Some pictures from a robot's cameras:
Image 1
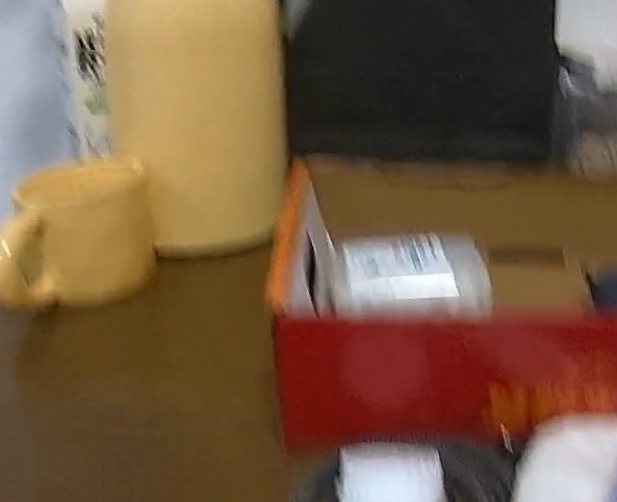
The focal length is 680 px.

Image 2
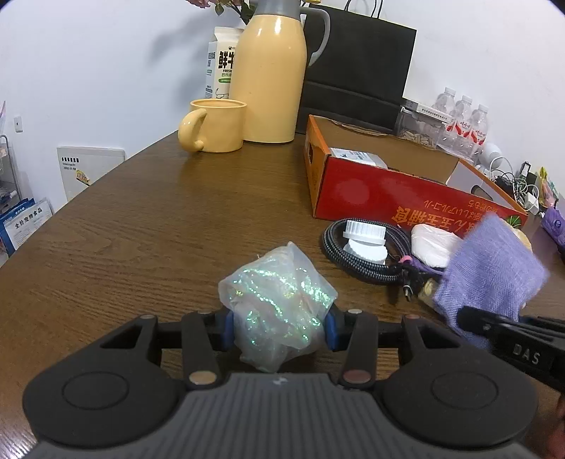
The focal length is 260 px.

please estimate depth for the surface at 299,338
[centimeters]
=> 10.7
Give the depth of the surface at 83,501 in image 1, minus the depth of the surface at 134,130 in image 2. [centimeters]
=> -46.2
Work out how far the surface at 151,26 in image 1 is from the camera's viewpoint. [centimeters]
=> 44.7
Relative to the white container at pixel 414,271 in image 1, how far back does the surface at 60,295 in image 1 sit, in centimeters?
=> 7.7
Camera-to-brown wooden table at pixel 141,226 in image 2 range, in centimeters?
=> 22.1
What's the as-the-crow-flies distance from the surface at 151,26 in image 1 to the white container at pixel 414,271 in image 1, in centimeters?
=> 25.3
